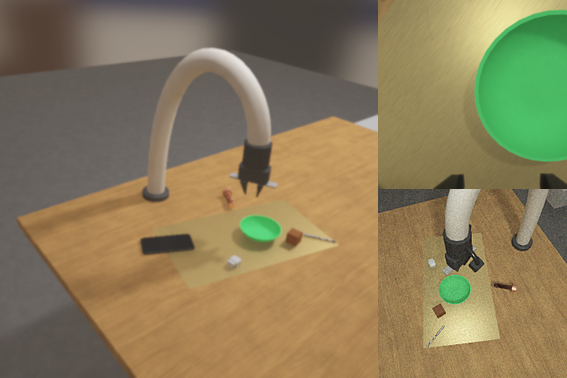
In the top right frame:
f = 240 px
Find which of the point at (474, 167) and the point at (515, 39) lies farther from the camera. I think the point at (474, 167).
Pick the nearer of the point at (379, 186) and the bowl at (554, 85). The bowl at (554, 85) is nearer the lens.
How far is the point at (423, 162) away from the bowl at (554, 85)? Close to 14.6 cm.
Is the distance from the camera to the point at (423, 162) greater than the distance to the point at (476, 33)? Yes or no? yes
